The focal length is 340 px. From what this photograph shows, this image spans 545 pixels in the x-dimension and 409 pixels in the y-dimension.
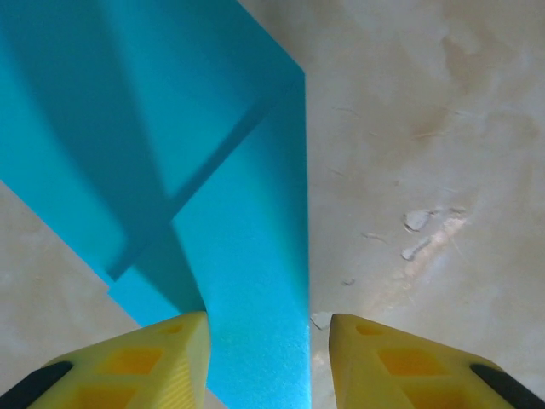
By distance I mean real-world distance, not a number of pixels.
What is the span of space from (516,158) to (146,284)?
0.13m

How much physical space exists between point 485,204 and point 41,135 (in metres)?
0.15

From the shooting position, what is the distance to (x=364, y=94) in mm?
113

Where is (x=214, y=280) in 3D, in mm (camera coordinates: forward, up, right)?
(101, -22, -16)

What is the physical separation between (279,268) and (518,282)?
0.09 meters

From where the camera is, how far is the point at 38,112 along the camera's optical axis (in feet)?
0.35

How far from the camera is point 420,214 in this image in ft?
0.38

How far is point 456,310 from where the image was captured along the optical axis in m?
0.12

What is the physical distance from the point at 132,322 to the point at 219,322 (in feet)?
0.13

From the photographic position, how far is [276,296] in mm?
100

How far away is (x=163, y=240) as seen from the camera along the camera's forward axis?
0.345 feet

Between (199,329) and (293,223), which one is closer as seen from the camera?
(199,329)

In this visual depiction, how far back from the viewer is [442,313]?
0.382ft

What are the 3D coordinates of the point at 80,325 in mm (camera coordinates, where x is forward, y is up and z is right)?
(121, -43, -68)

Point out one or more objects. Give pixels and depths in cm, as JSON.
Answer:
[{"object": "table", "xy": [425, 170], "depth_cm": 11.4}]

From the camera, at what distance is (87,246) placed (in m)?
0.11

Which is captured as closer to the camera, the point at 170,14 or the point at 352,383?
the point at 352,383
